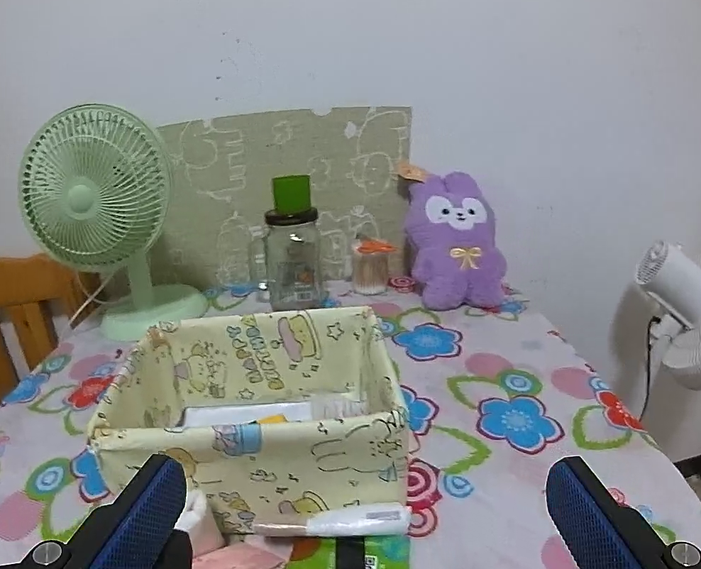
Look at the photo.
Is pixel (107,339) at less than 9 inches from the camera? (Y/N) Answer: N.
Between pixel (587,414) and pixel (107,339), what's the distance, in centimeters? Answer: 60.8 centimeters.
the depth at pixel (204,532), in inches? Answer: 8.2 inches.
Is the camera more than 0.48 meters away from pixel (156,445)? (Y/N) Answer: N.
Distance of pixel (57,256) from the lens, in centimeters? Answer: 47.9 centimeters.
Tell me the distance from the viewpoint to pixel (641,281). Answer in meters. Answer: 0.636 meters.
